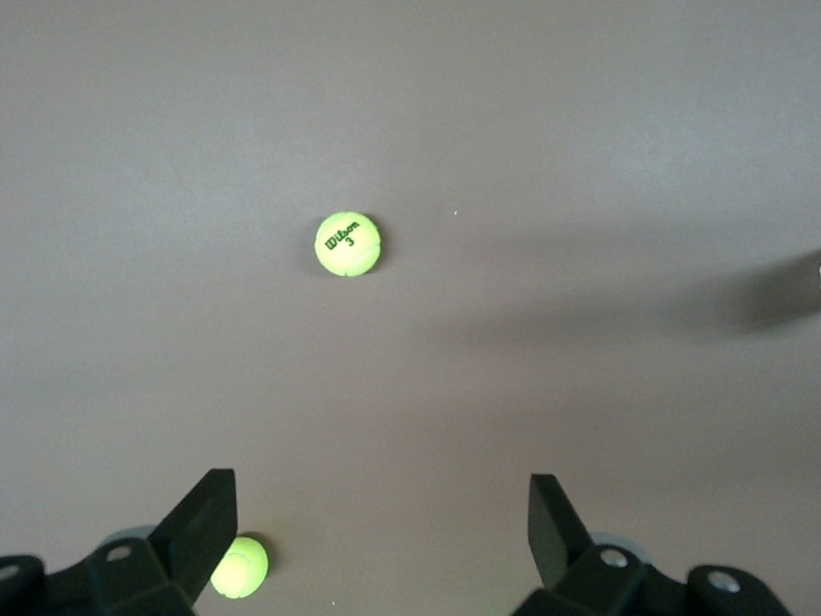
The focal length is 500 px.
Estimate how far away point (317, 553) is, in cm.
63.8
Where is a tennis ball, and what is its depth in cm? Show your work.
Location: (347, 244)
Edges: (314, 244), (380, 244)
Size in pixels = 380 - 314 = 66 px
Real size ≈ 6.8 cm
Depth = focal length * real size / size in pixels = 500 * 6.8 / 66 = 51.5 cm
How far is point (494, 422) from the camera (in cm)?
60.7
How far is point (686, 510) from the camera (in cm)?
63.3
